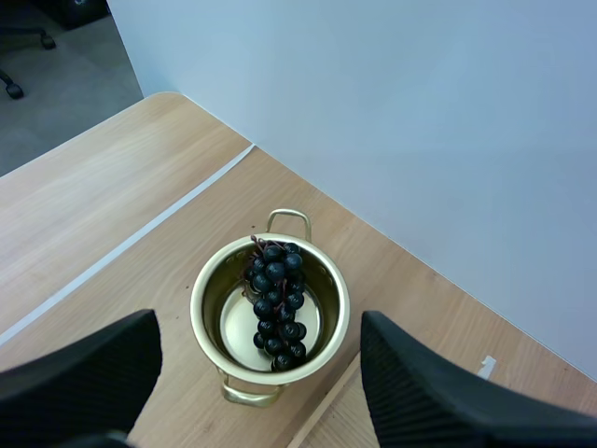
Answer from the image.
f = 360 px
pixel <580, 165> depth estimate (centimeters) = 29
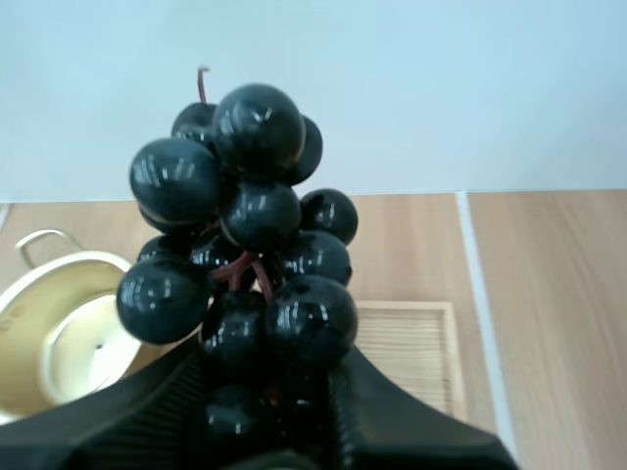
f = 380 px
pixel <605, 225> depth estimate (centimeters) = 42
